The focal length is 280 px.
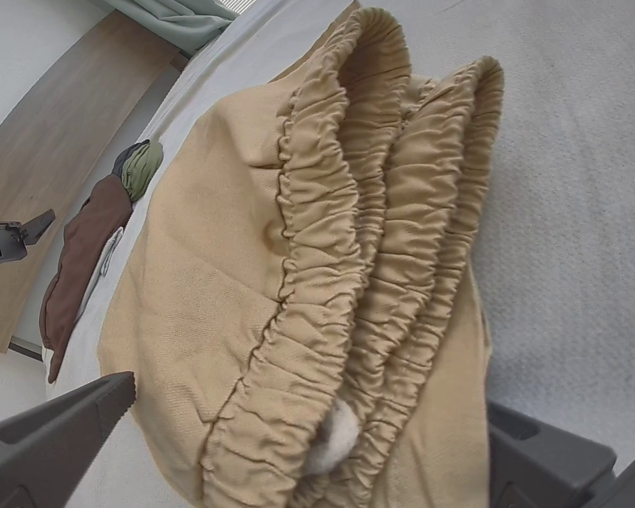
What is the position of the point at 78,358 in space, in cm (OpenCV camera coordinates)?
(-32.1, 15.3, 28.7)

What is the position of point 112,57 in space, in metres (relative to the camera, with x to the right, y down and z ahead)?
(-0.833, -0.833, 0.810)

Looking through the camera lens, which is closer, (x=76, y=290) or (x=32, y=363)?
(x=76, y=290)

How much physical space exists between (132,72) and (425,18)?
1.30 metres

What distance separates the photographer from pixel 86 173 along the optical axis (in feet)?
2.50

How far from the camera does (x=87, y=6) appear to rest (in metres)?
0.70

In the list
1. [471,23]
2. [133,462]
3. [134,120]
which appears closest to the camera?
[471,23]

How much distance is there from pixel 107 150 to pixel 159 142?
21.57 inches

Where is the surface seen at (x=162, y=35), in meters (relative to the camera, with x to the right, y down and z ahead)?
(-0.644, -0.967, 0.896)

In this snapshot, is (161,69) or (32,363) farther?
(161,69)

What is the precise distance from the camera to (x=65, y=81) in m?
0.67

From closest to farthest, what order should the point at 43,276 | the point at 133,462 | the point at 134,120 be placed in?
1. the point at 133,462
2. the point at 43,276
3. the point at 134,120

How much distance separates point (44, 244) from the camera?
2.116 ft

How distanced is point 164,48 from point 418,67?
1444mm

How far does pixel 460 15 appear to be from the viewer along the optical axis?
11.6cm

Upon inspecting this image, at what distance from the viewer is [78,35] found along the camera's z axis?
0.70 metres

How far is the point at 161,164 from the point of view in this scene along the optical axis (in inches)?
16.87

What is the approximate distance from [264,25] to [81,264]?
55.3 cm

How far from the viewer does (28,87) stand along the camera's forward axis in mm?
584

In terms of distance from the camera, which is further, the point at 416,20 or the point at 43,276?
the point at 43,276

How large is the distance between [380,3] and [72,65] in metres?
1.24

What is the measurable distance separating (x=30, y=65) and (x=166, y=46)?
2.077ft

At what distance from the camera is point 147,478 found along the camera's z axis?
0.12m
